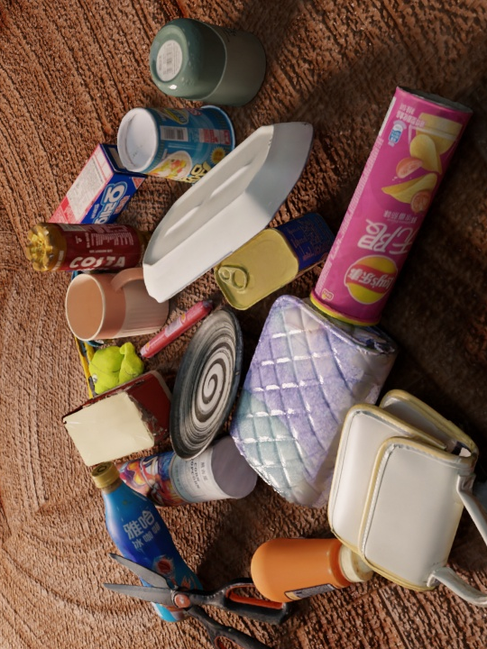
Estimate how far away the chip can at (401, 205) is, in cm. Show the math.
Opposite edges: (436, 95), (342, 322)
Real size across the line of sight ≈ 22.4 cm
Apparent size = √((436 - 342)² + (322 - 95)²) = 246 px
Focal length ≈ 830 px
Depth = focal length · real size / apparent size = 830 · 22.4 / 246 = 75.6 cm
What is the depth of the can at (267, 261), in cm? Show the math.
Opposite edges: (221, 293), (325, 222)
Real size across the line of sight ≈ 12.8 cm
Apparent size = √((325 - 221)² + (293 - 222)²) = 126 px
Depth = focal length · real size / apparent size = 830 · 12.8 / 126 = 84.3 cm
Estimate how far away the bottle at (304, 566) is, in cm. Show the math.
Opposite edges: (253, 583), (358, 555)
Real size across the line of sight ≈ 11.2 cm
Apparent size = √((358 - 253)² + (583 - 555)²) = 109 px
Depth = focal length · real size / apparent size = 830 · 11.2 / 109 = 85.3 cm
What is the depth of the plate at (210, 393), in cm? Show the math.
Opposite edges: (223, 308), (191, 457)
Real size across the line of sight ≈ 17.4 cm
Apparent size = √((223 - 191)² + (457 - 308)²) = 152 px
Depth = focal length · real size / apparent size = 830 · 17.4 / 152 = 95.0 cm
